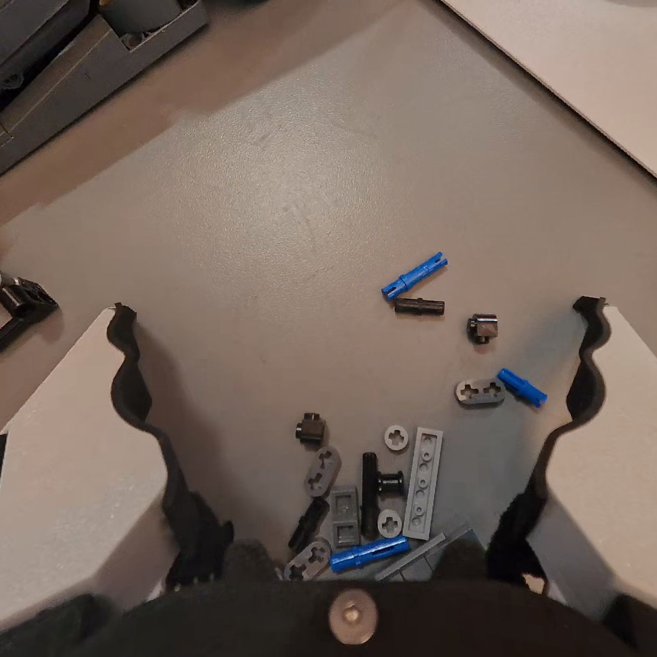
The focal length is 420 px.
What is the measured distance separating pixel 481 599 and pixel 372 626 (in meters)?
0.014

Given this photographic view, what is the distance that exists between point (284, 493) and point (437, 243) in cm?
9.7

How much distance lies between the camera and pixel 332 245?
145mm

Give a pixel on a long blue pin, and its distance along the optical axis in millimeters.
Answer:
(414, 274), 136 millimeters

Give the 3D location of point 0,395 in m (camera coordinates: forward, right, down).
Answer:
(0.147, -0.106, 0.022)

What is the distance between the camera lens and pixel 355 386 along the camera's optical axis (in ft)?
0.451

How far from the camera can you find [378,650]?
4.7cm

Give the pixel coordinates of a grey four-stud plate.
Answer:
(424, 483)

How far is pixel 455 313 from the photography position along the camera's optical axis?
0.138 meters

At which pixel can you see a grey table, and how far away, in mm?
(270, 171), 151 mm

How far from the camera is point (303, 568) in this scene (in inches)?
5.07

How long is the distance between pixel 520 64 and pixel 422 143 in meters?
0.047

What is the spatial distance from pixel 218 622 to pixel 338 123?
0.149m

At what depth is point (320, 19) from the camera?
0.158m

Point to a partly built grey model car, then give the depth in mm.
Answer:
[36,3], 124 mm

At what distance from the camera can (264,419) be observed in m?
0.139

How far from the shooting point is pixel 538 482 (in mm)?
68

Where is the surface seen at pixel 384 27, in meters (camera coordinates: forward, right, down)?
(0.155, 0.022, -0.113)

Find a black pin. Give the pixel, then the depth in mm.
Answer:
[419, 306], 134 mm
